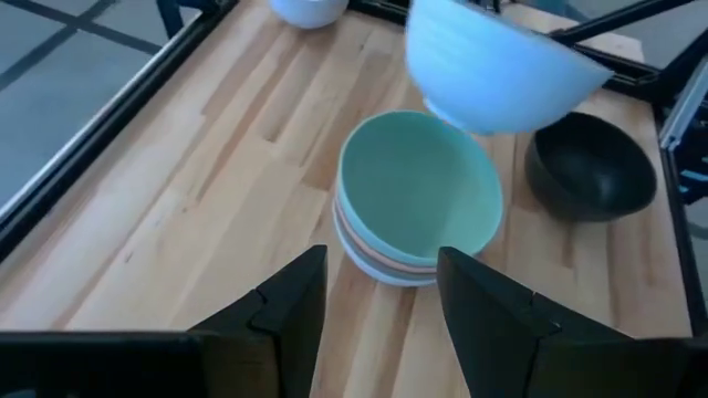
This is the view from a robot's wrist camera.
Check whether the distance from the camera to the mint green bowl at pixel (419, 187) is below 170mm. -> No
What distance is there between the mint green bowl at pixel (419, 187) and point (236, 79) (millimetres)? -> 336mm
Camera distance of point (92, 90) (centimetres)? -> 159.6cm
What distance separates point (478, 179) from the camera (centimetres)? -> 34.2cm
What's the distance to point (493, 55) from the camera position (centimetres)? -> 21.7cm
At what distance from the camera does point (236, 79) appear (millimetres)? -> 525mm
